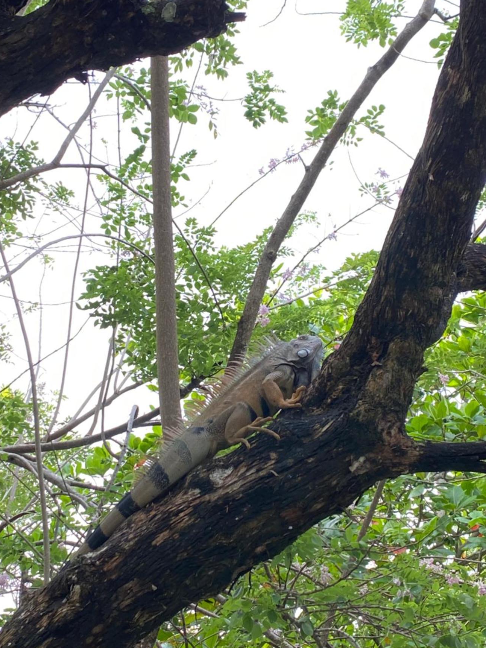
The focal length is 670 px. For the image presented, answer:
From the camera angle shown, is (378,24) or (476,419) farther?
(378,24)

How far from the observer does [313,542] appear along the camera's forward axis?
10.3ft

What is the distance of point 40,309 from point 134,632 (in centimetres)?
284

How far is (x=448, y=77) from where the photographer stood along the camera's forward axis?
2.61 metres

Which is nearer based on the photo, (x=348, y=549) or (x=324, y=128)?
(x=348, y=549)

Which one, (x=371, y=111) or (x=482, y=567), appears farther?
(x=371, y=111)

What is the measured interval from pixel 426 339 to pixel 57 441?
147 inches

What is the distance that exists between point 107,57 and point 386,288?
1450mm

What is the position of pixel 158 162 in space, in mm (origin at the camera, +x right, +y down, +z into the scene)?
(-493, -939, 3903)

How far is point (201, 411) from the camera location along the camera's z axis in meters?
3.68

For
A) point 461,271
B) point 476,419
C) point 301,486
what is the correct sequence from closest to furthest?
point 301,486 < point 461,271 < point 476,419

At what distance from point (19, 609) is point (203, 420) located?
1.23 meters

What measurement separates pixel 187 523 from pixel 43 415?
6.08m

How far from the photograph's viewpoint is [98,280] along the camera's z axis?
187 inches

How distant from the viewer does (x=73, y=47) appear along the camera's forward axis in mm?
2583

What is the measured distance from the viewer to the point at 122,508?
3062mm

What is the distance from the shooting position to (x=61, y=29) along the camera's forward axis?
2.54m

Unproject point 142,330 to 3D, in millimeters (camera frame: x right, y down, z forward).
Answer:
(-704, 46, 4698)

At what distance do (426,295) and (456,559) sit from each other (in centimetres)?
218

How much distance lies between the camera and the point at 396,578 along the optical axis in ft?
11.2

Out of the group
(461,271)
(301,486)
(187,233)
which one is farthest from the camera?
(187,233)

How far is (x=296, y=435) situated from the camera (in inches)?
107

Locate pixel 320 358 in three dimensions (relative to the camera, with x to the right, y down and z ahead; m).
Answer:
(0.44, 0.20, 3.83)
